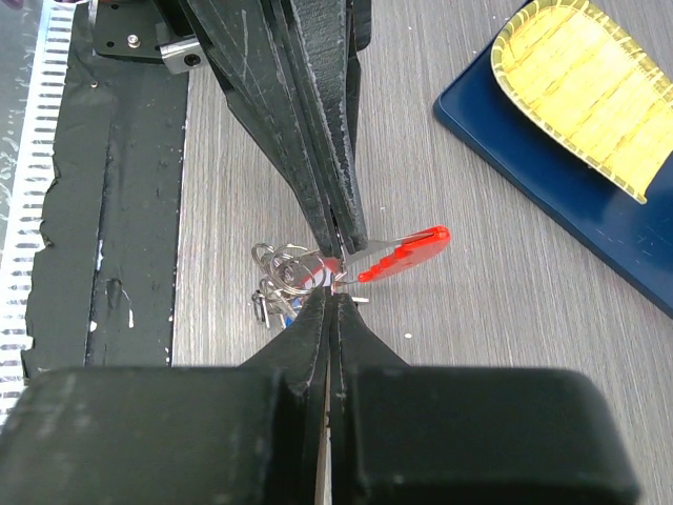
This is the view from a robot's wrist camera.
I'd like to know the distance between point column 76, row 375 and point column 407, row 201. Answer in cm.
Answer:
Measured point to point, point column 76, row 375 and point column 407, row 201 are 35.5cm apart.
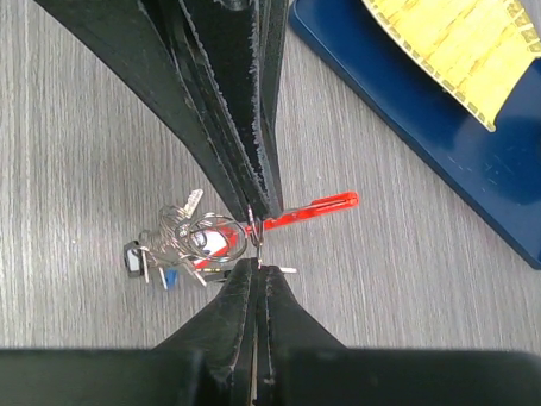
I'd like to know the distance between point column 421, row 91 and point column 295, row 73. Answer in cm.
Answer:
Measured point to point, point column 421, row 91 and point column 295, row 73 are 13.0cm apart.
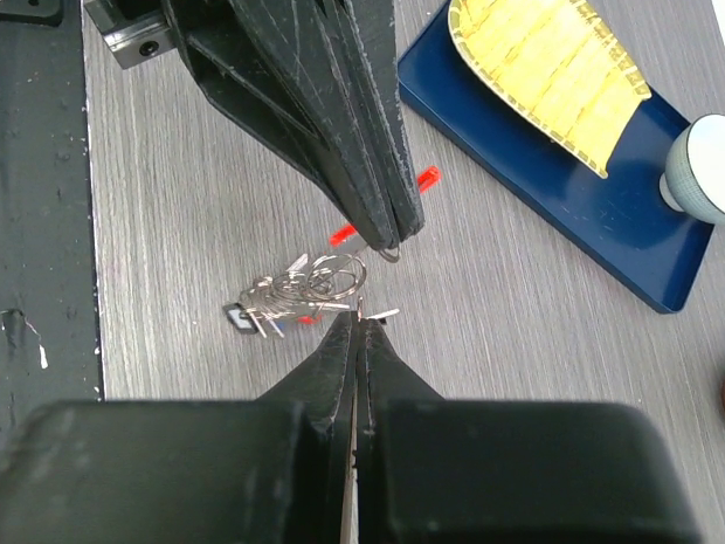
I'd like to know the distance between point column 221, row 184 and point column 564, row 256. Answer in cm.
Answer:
Measured point to point, point column 221, row 184 and point column 564, row 256 are 30.4cm apart.
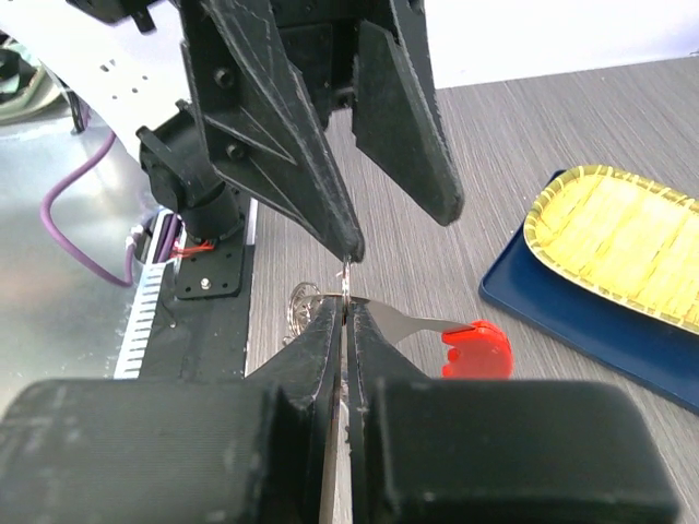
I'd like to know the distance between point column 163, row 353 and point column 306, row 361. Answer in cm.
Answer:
Measured point to point, point column 163, row 353 and point column 306, row 361 are 37.1cm apart.
